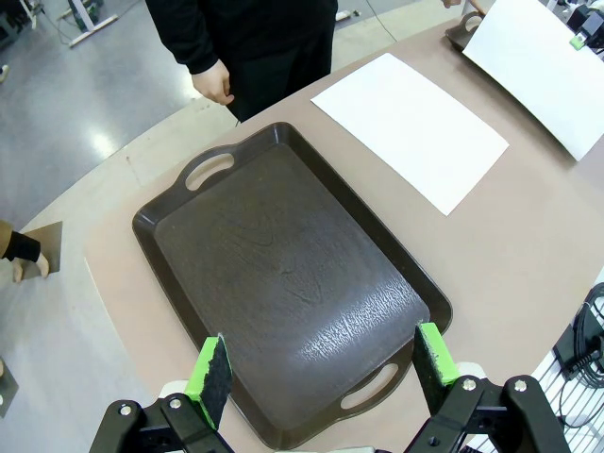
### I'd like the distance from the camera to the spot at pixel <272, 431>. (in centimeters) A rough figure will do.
37 cm

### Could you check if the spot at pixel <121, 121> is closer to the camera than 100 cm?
Nope

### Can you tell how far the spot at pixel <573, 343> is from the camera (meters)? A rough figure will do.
0.50 m

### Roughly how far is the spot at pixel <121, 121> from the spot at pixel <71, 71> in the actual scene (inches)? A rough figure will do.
39 in

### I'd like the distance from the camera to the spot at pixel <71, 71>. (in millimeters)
2069 mm

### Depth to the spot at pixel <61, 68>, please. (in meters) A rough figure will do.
2.11 m

